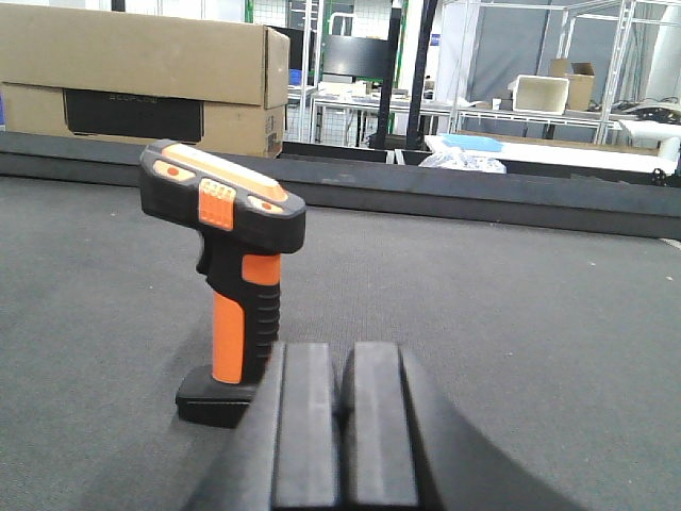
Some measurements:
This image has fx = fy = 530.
**Is the gap between the camera and point 405,326 smaller than 100 centimeters? Write 1 for yes and 0 for no.**
1

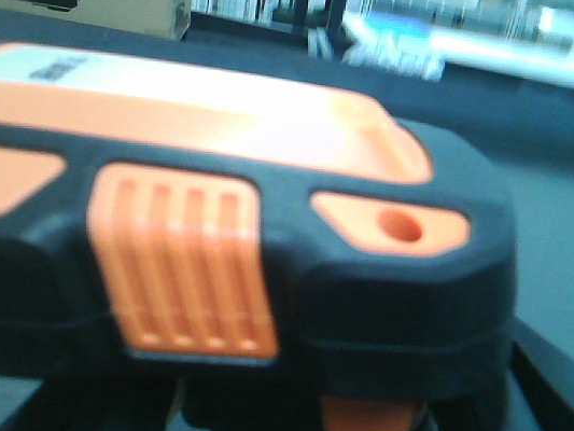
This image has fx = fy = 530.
**Is the gap between the camera and point 295,71 smaller than 100 centimeters? Write 1 for yes and 0 for no.**
1

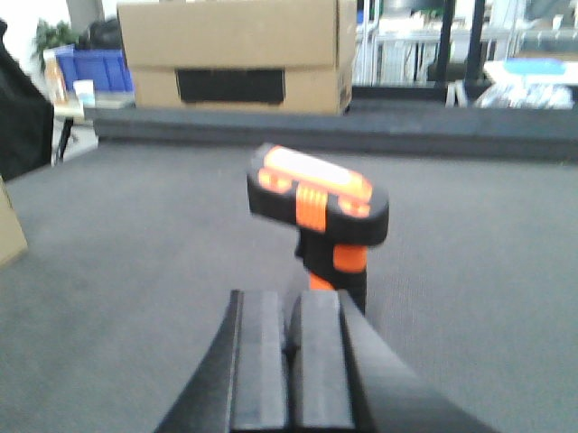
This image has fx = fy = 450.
**Is the gap between the camera and point 195,398 smaller than 18 centimeters? Write 1 for yes and 0 for no.**
1

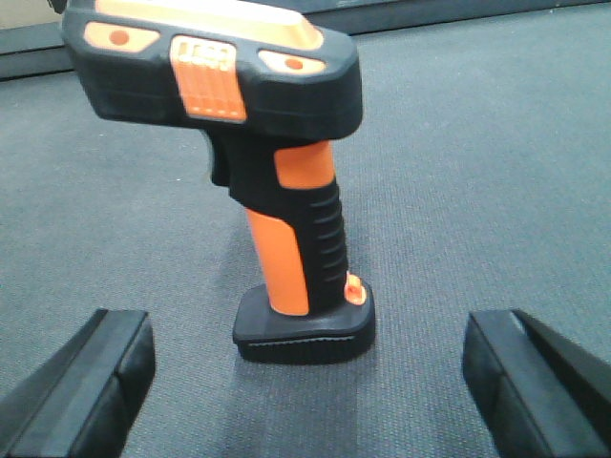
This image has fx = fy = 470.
**Is the gap between the camera and point 213,239 smaller than 60 centimeters? Write 1 for yes and 0 for no.**
1

